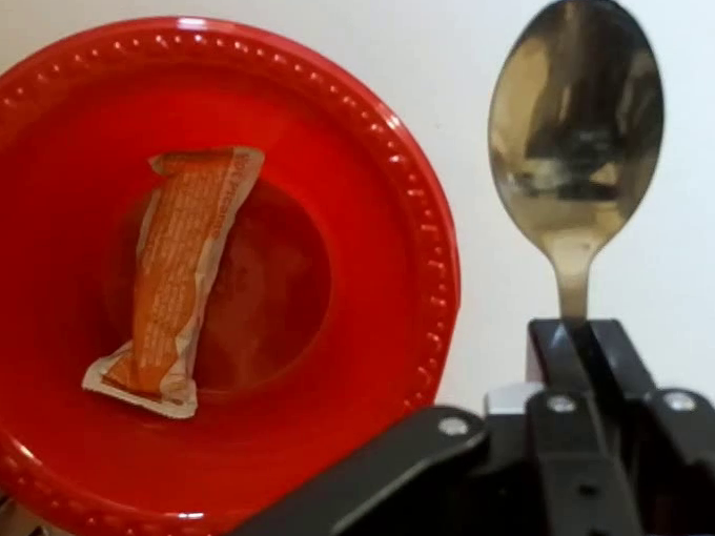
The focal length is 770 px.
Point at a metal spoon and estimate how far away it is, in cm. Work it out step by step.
Pixel: (575, 115)
Opposite edges: (490, 109), (647, 187)
Size in the image = sqrt((647 - 490)**2 + (187 - 109)**2) = 175 px
Actual size ~ 3.9 cm
Distance from the camera = focal length * actual size / size in the image = 770 * 3.9 / 175 = 17.2 cm
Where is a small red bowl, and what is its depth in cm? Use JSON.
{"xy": [17, 241], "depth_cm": 21.9}
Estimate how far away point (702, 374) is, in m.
0.283
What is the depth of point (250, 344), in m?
0.261
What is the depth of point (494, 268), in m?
0.270
